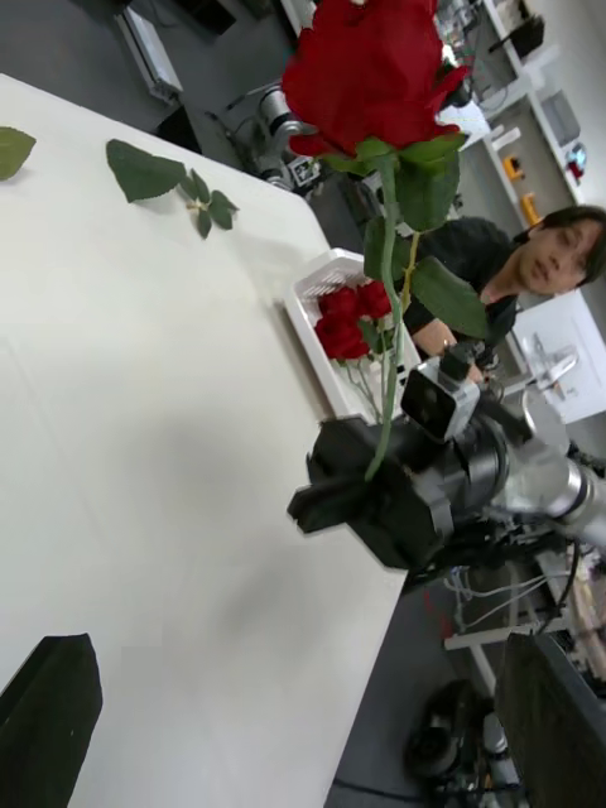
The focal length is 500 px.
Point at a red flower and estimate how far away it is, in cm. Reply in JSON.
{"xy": [373, 298], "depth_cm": 87.3}
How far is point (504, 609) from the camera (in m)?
3.587
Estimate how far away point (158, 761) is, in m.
0.322
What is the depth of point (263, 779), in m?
0.388
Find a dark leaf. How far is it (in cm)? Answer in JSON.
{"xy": [138, 174], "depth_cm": 54.6}
